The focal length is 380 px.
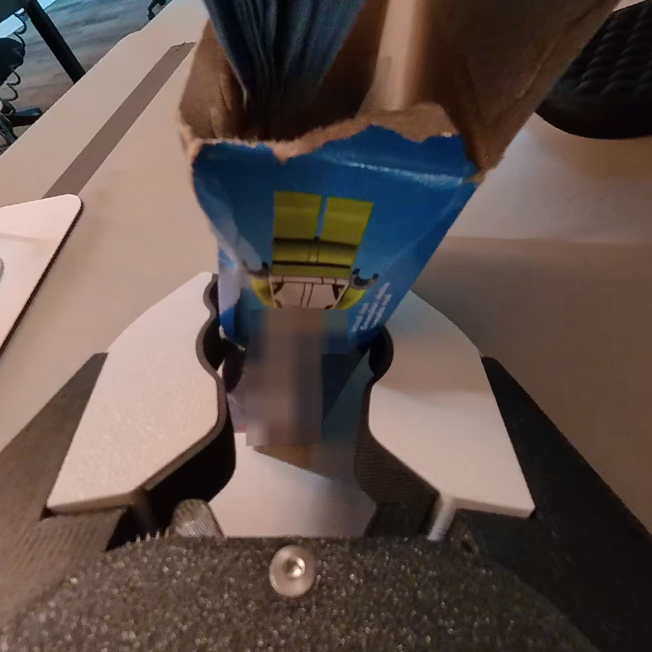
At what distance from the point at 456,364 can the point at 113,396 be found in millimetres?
75

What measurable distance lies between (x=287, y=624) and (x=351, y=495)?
0.134m

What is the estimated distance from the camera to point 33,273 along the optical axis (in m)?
0.298

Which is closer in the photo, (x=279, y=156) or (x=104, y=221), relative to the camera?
(x=279, y=156)

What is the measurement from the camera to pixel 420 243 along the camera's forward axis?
0.234 ft

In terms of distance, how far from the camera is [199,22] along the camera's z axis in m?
0.562

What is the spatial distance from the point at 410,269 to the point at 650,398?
156mm

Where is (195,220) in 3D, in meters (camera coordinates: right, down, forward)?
(-0.107, -0.085, 0.299)

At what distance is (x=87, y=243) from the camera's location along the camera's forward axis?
312 millimetres

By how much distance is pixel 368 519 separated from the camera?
168 millimetres

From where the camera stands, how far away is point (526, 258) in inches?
8.67

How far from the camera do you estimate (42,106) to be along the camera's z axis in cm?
242.3

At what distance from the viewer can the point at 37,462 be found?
0.207ft

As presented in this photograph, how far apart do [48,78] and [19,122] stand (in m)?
1.188

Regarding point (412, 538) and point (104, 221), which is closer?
point (412, 538)

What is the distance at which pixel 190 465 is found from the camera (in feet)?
0.217

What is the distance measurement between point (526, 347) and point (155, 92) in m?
0.506

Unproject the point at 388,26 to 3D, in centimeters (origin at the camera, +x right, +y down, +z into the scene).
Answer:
(1.0, -4.9, 6.1)

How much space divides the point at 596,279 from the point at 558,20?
189 millimetres

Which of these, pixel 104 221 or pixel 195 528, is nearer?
pixel 195 528

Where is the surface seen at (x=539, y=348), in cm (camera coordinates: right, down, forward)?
(10.1, 1.0, 19.3)
